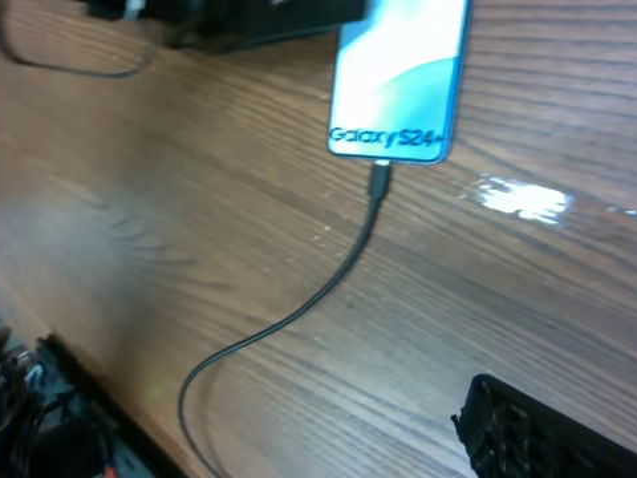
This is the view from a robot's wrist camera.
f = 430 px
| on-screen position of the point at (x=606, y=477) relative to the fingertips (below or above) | Below |
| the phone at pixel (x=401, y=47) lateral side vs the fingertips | Right |
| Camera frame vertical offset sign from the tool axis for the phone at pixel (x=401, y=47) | Up |
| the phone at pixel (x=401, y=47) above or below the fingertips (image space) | Above |
